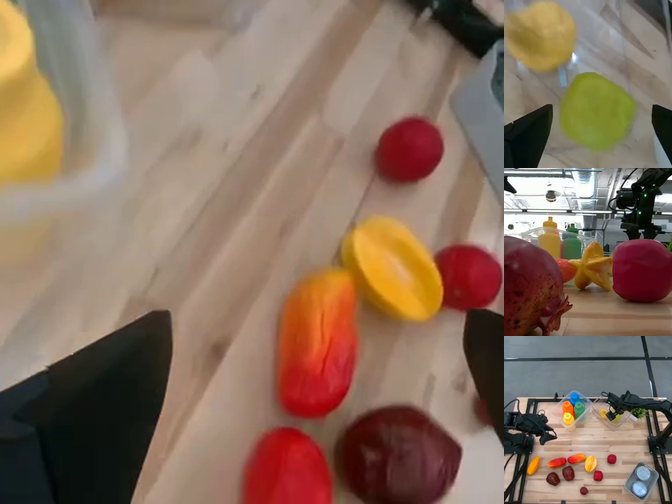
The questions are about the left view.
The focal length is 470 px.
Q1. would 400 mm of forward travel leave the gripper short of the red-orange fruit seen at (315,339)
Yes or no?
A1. no

